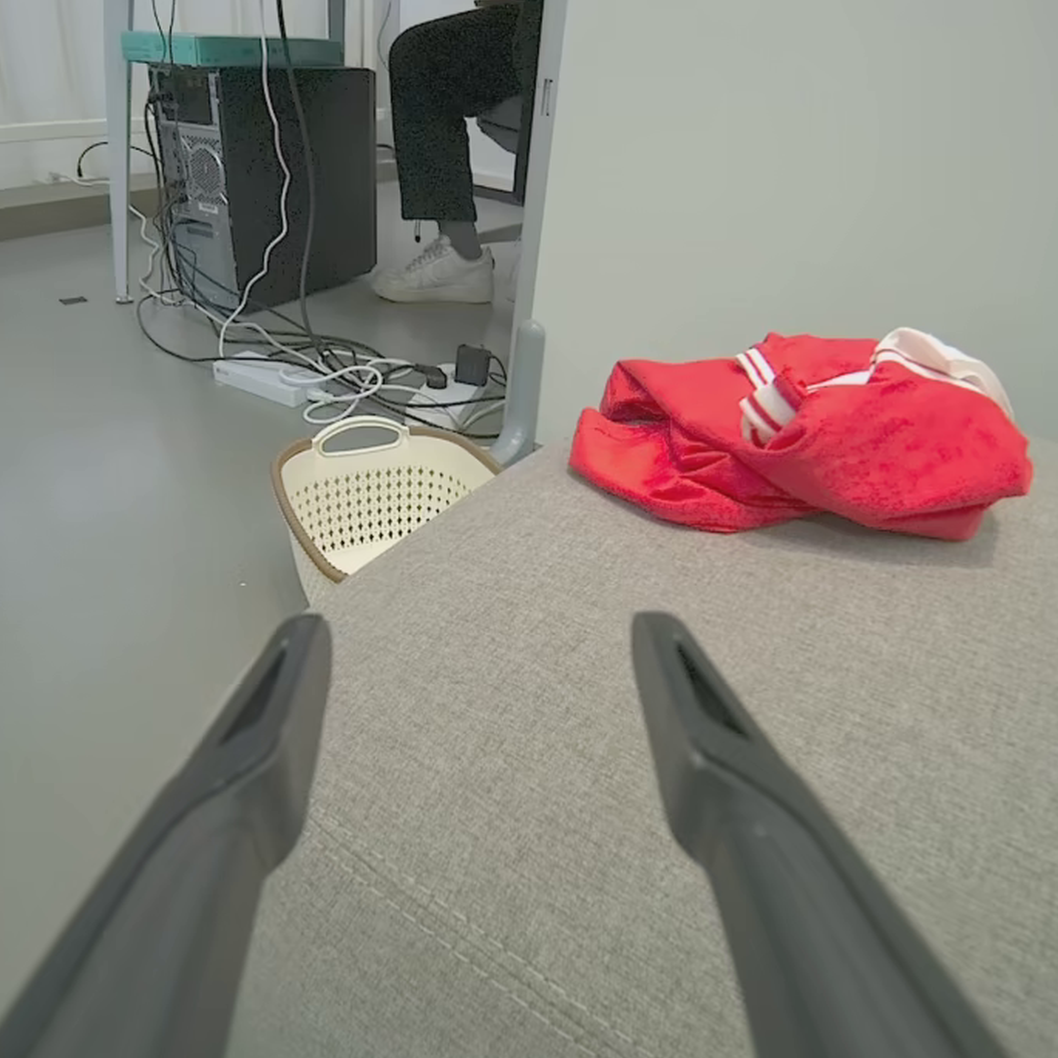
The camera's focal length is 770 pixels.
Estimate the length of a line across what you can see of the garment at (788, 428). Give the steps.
Actual size ≈ 19.8 cm
Edges: (581, 421), (1024, 438)
Size in the image = √((1024 − 581)² + (438 − 421)²) = 443 px
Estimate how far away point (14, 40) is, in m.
1.911
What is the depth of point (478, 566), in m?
0.322
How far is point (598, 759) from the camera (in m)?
0.237
